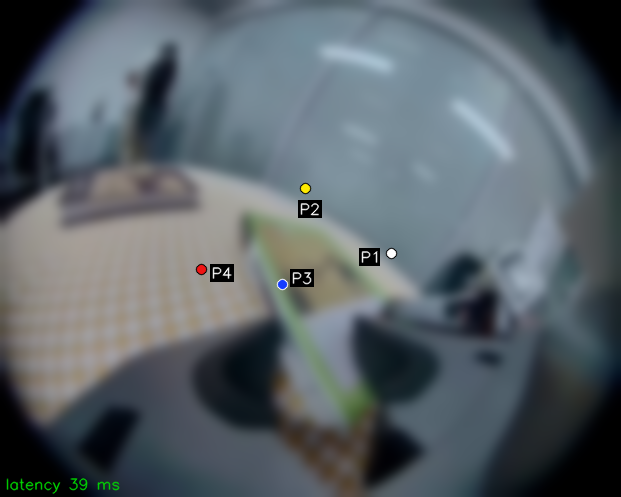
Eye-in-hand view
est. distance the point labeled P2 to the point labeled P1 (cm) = 60.1
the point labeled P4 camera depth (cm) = 14.1
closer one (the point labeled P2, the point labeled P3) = point labeled P3
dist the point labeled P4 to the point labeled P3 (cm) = 10.0
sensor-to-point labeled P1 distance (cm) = 74.5
